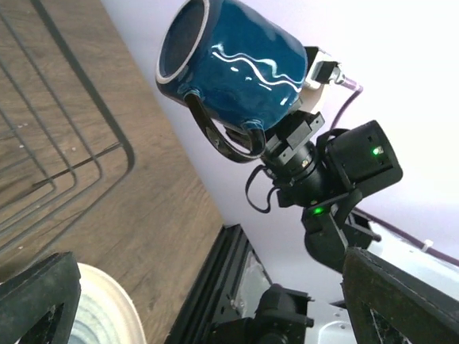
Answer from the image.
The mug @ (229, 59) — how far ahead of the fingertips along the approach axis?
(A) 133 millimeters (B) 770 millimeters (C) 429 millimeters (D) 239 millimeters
A
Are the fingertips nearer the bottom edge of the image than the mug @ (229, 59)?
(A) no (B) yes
B
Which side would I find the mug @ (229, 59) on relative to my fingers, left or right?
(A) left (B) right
B
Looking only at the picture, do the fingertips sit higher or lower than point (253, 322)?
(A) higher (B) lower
A
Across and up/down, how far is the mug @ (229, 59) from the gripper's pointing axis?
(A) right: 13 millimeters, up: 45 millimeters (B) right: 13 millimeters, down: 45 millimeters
A
